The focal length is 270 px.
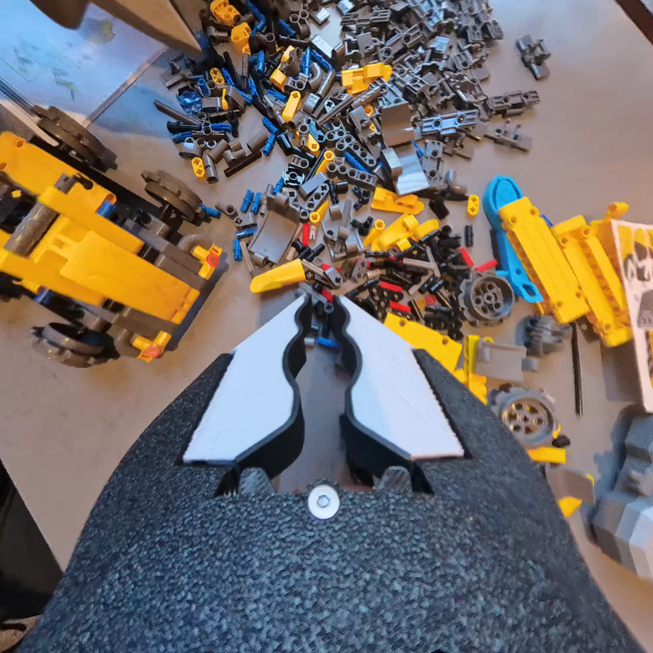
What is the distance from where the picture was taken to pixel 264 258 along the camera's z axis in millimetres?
187

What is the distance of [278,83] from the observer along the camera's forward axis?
20.7cm

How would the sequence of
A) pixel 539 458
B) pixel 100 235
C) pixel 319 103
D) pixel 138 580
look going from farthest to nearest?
1. pixel 319 103
2. pixel 539 458
3. pixel 100 235
4. pixel 138 580

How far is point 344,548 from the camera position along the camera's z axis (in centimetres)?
4.6

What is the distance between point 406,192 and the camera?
0.194 m

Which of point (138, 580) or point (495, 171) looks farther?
point (495, 171)

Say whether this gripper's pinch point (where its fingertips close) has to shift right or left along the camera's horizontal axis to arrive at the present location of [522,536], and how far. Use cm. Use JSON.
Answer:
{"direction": "right", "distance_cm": 3.7}

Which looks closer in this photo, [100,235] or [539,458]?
[100,235]

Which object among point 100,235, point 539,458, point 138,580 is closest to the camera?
point 138,580

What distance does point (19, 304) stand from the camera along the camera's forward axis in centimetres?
19.1

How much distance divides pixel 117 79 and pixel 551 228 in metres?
0.339

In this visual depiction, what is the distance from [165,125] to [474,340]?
0.910ft

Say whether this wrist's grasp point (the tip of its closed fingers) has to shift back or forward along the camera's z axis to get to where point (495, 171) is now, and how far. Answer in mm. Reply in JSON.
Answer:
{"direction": "forward", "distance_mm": 59}

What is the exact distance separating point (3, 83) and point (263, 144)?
0.652 feet

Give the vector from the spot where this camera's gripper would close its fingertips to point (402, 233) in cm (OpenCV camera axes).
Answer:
(5.6, -5.4, 4.8)

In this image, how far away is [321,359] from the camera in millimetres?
194

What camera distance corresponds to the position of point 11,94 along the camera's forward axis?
20.4 centimetres

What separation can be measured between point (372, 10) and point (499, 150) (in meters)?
0.153

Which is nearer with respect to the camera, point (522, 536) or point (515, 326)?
point (522, 536)

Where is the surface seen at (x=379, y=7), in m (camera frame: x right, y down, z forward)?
(0.042, -0.249, 0.214)

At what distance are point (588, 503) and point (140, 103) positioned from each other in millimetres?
434

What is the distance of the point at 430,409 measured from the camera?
0.246ft

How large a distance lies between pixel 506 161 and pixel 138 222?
0.867 ft

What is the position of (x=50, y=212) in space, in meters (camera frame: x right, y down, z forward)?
(-0.119, -0.049, 0.117)

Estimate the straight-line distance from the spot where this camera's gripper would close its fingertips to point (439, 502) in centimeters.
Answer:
11.4

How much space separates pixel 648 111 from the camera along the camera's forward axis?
220 millimetres

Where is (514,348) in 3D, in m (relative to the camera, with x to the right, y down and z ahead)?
(0.128, 0.015, 0.186)
